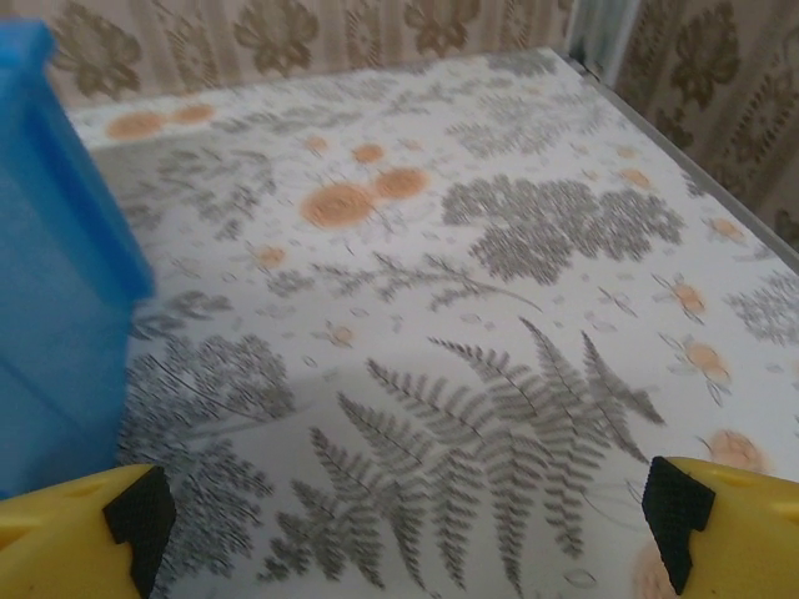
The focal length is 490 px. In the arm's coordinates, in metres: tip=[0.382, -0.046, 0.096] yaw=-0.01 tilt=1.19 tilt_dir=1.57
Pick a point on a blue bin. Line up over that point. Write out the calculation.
Blue bin: pixel (56, 250)
Spot straight below the gripper: (416, 589)
Offset right in the picture ≈ -0.119 m
Offset up in the picture ≈ 0.089 m
Picture right, in the arm's axes = (cos(yaw), sin(yaw)) = (cos(-0.01), sin(-0.01)) = (1.000, -0.010)
Picture up, in the arm's axes = (-sin(yaw), cos(yaw)) = (0.010, 1.000)
Move = offset right · picture right + offset up · picture up = -0.119 · (1.000, -0.010) + 0.089 · (0.010, 1.000) = (-0.118, 0.090) m
New position = tip + move = (0.382, -0.046) + (-0.118, 0.090) = (0.264, 0.044) m
Length of the move = √((-0.118)² + 0.090²) = 0.148 m
Lined up before the move (within 0.02 m)? 0.148 ≥ 0.02, so no
